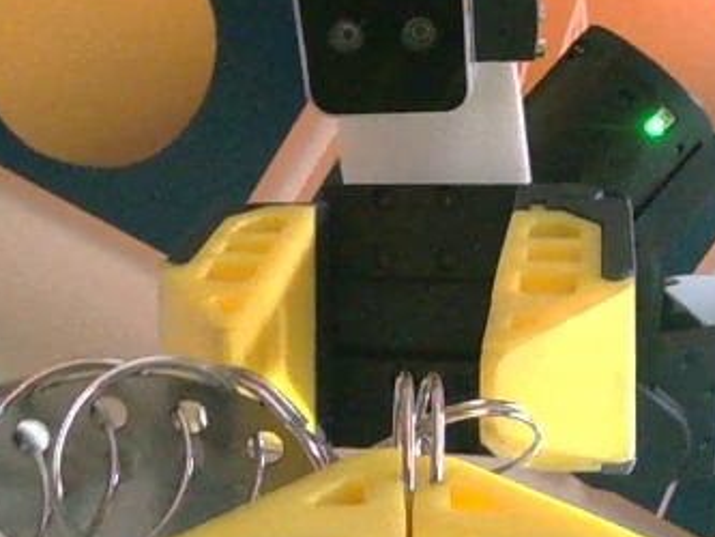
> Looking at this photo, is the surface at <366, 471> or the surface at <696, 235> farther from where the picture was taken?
surface at <696, 235>
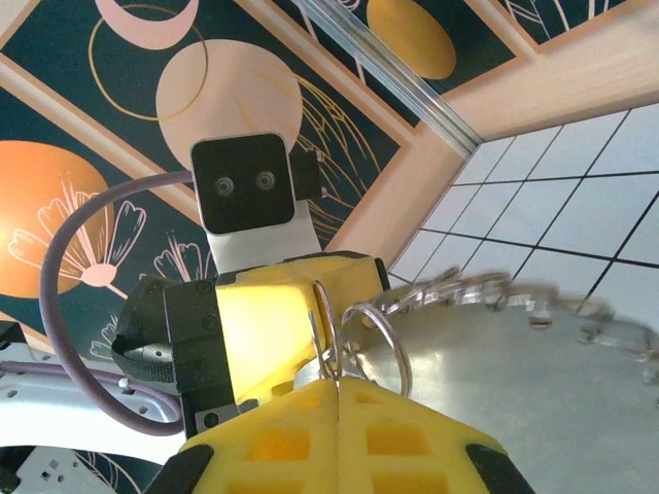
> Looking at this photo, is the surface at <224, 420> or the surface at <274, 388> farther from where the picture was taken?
surface at <224, 420>
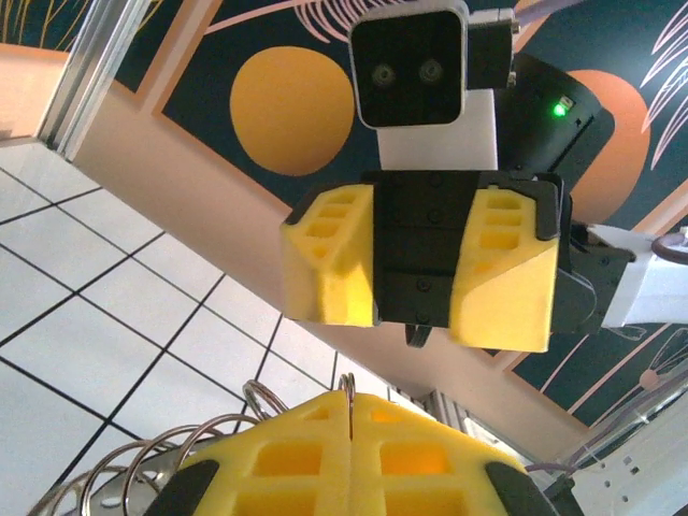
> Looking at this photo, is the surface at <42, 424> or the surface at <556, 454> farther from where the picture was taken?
surface at <556, 454>
